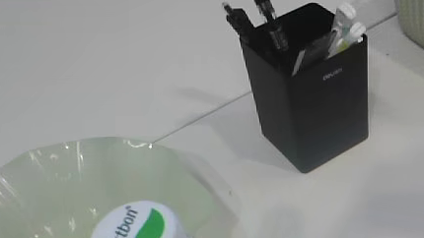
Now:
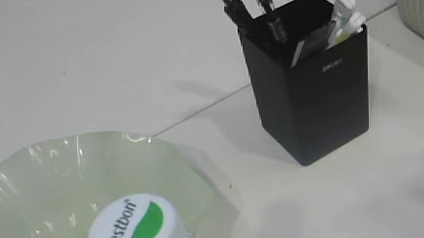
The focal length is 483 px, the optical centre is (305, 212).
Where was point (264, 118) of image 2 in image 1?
[264, 125]
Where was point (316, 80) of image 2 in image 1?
[316, 88]
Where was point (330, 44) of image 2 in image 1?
[331, 54]
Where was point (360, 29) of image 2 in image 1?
[360, 39]
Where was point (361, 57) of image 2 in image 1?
[361, 66]
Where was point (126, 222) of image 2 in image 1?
[127, 229]
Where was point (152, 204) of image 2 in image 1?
[153, 211]
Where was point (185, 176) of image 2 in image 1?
[185, 182]
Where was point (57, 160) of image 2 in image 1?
[58, 165]
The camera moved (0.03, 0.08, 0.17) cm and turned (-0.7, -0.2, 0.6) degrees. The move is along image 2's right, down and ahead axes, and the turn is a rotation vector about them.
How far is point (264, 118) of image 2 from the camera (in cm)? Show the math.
Match in image 1: (264, 125)
Lens distortion: small
With the camera's turn undone = (264, 125) rotated by (0.7, 0.2, -0.6) degrees = (265, 119)
Parallax in x = 265 - 264 = 1 px, too small to triangulate
Depth ≈ 44.5 cm
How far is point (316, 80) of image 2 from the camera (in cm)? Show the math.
Match in image 1: (316, 88)
Lens distortion: small
With the camera's turn undone = (316, 88) rotated by (0.7, 0.2, -0.6) degrees = (316, 82)
Parallax in y = 82 - 80 = 2 px, too small to triangulate
Depth ≈ 36.6 cm
